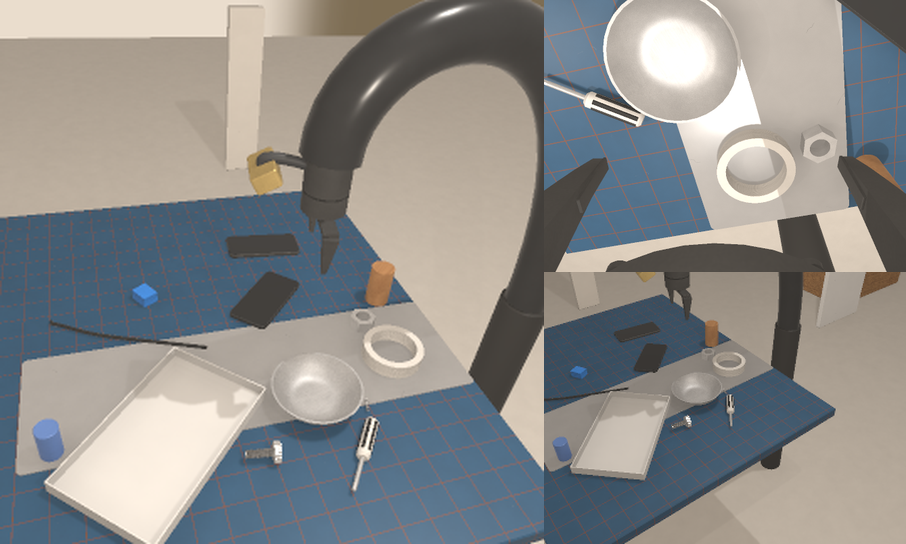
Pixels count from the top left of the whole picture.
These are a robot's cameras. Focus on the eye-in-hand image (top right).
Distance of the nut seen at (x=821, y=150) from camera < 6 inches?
no
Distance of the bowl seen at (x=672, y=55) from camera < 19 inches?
yes
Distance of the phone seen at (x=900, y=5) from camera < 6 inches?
no
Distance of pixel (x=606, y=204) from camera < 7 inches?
no
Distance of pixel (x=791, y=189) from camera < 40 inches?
yes
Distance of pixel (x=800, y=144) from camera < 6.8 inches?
no
